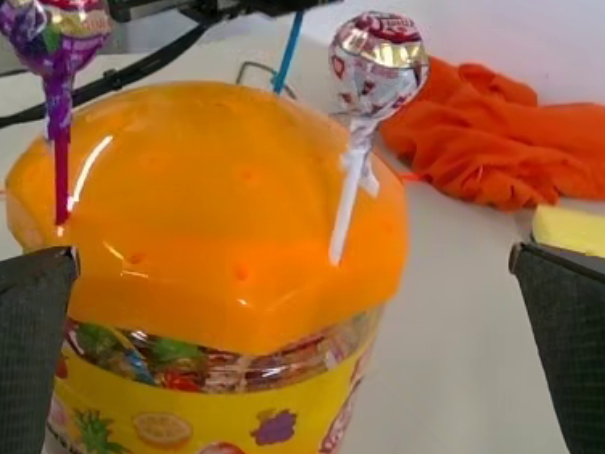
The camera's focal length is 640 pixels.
the spot at (81, 351) observed depth ... 194 millimetres
the spot at (84, 406) distance from lens ... 205 millimetres
spatial distance the spot at (142, 297) to the spot at (433, 116) ... 526 millimetres
direct distance the spot at (230, 256)–the spot at (226, 237) ... 6 millimetres
sensor-to-spot at (230, 256) distance ... 184 millimetres
the spot at (142, 297) camera distance ... 180 millimetres
